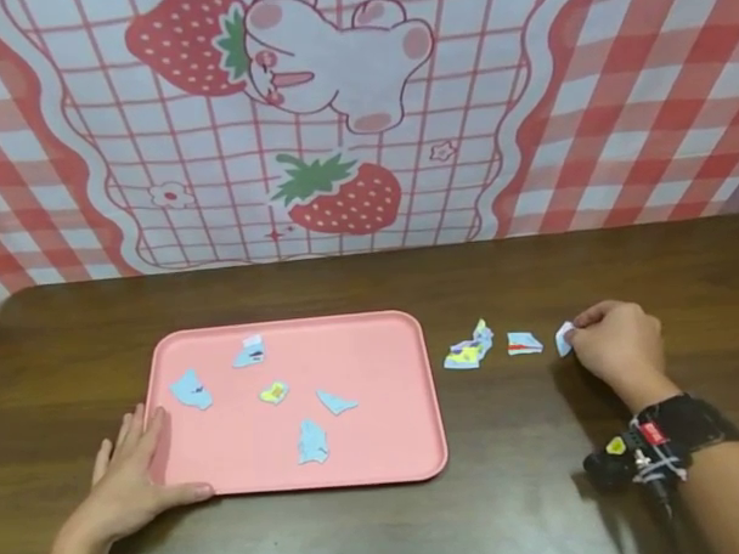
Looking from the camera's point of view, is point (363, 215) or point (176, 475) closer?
point (176, 475)

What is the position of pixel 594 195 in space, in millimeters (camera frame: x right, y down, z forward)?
(258, -102, 738)

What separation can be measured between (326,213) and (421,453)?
0.315 metres

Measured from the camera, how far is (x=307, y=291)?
29.23 inches

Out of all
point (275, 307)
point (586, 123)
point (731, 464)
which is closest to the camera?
point (731, 464)

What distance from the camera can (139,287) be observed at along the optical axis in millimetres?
752

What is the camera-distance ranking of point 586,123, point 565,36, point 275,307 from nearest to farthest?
point 565,36
point 586,123
point 275,307

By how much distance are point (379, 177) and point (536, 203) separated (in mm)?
208

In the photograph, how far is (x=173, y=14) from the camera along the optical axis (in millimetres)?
475

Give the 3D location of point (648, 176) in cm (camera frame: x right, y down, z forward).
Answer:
(30.9, -12.2, 72.0)

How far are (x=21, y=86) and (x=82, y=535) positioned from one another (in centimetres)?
42.7

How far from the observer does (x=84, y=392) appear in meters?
0.634

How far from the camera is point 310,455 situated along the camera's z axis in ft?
1.867

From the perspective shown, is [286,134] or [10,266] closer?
[286,134]

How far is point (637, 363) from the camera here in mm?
550

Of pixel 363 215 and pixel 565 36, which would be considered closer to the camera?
pixel 565 36

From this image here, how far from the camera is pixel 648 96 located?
2.080 ft

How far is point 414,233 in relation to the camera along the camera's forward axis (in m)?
0.747

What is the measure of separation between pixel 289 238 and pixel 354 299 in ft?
0.375

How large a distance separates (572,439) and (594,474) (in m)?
0.056

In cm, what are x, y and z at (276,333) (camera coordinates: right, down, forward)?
(-10.8, 7.3, 66.6)

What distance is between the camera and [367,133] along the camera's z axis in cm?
59.2

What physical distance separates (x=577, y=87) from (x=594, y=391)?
328 mm
